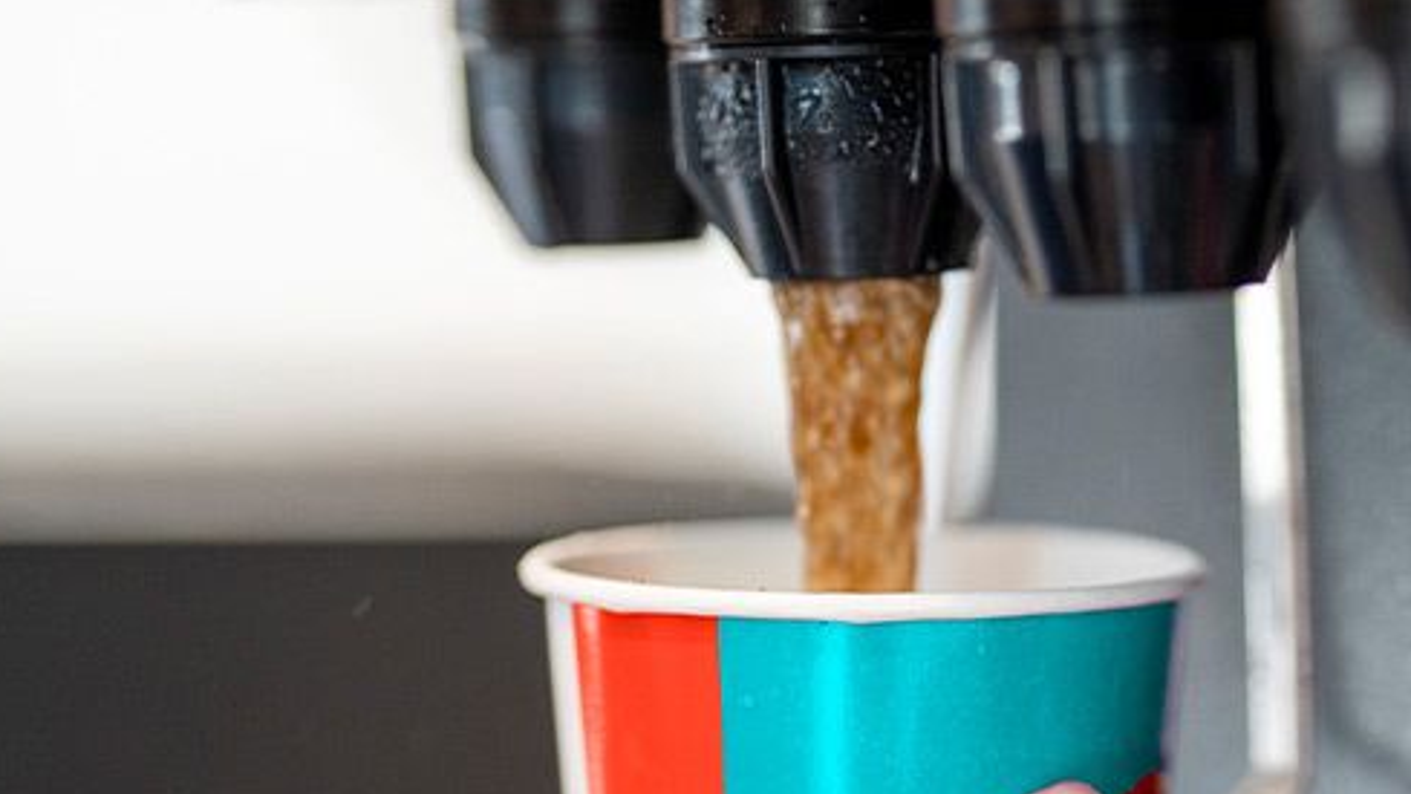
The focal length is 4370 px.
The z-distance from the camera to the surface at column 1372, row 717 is 26.0 in.
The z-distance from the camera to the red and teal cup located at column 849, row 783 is 21.0 in.
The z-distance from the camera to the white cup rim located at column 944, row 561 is 24.3 in.
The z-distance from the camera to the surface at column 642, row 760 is 21.3 in.
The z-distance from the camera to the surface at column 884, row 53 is 20.1 in.
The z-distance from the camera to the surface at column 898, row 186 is 20.4 in.
